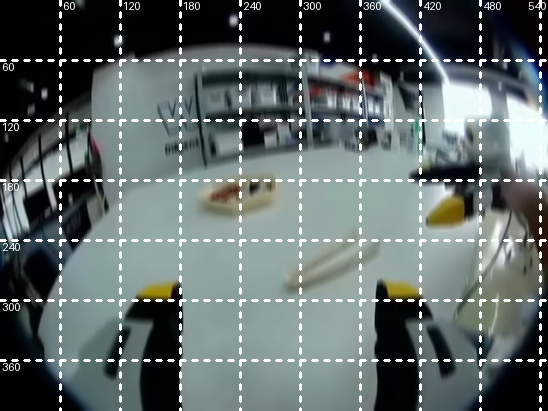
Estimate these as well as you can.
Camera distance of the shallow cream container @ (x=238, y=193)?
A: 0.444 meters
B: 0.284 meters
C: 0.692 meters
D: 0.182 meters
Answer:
A: 0.444 meters
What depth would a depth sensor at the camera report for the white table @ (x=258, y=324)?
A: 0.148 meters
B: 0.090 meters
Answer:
A: 0.148 meters
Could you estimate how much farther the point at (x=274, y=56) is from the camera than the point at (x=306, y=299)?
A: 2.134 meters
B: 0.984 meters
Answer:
A: 2.134 meters
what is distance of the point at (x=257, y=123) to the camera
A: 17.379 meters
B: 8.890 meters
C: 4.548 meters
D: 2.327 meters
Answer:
D: 2.327 meters
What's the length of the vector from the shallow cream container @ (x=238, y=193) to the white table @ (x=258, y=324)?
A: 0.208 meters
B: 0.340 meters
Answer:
B: 0.340 meters
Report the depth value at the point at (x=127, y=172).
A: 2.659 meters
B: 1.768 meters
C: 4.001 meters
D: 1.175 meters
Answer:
B: 1.768 meters
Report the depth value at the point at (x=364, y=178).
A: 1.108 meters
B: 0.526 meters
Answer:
B: 0.526 meters
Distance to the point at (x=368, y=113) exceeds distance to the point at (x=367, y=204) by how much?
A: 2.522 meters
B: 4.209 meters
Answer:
A: 2.522 meters
